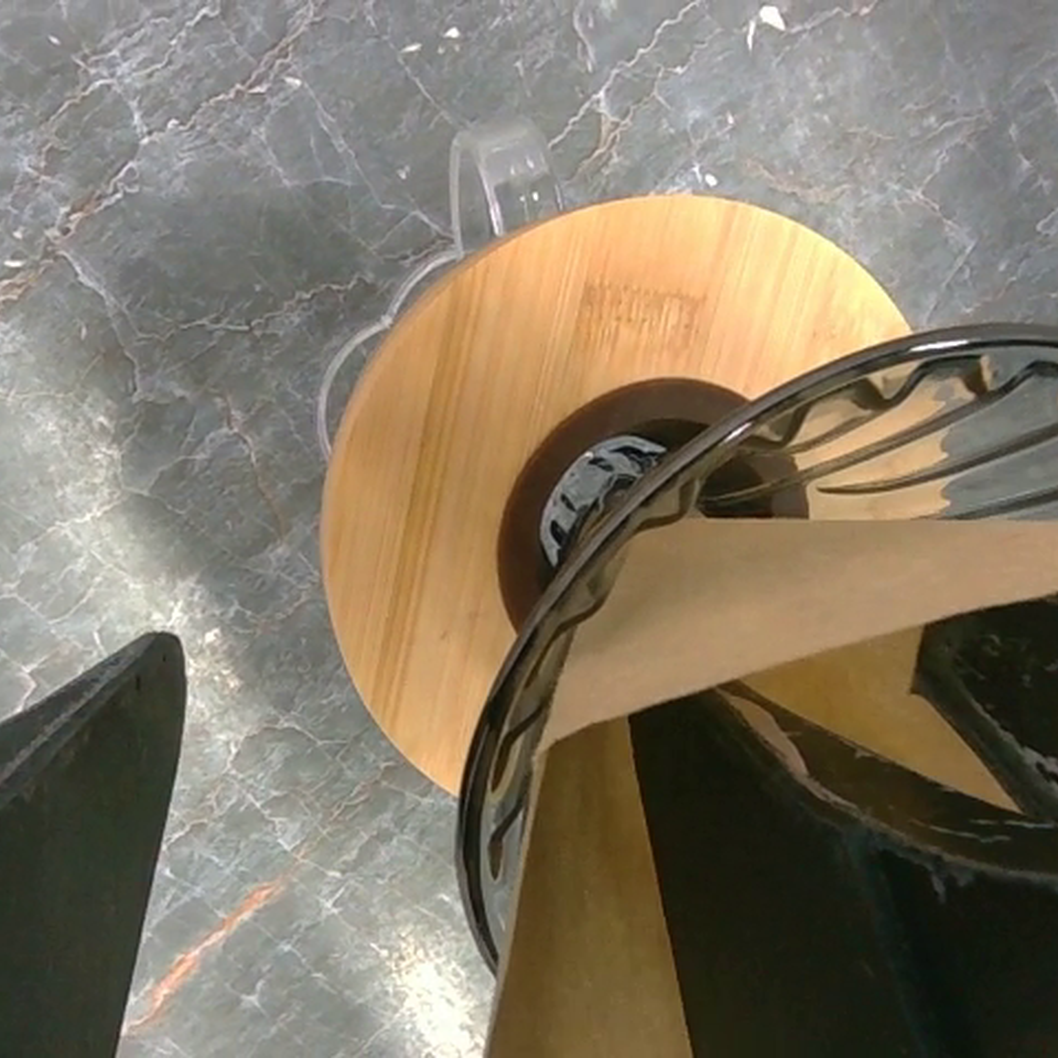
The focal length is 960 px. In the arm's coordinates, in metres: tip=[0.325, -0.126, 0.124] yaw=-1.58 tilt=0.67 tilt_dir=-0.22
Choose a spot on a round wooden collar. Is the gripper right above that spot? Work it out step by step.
Round wooden collar: pixel (655, 307)
Spot straight below the gripper: (384, 614)
Offset right in the image ~ 0.047 m
Offset up in the image ~ 0.052 m
Image right, in the arm's axes = (cos(yaw), sin(yaw)) = (cos(-1.58), sin(-1.58)) = (-0.009, -1.000)
Image up, in the arm's axes = (-sin(yaw), cos(yaw)) = (1.000, -0.009)
Move = offset right * image right + offset up * image up = 0.047 * (-0.009, -1.000) + 0.052 * (1.000, -0.009) = (0.052, -0.047) m
Target = tip + move = (0.325, -0.126) + (0.052, -0.047) = (0.377, -0.173) m
Length of the move = sqrt(0.052**2 + (-0.047)**2) = 0.070 m
Lined up (within 0.02 m)? 0.070 >= 0.02, so no
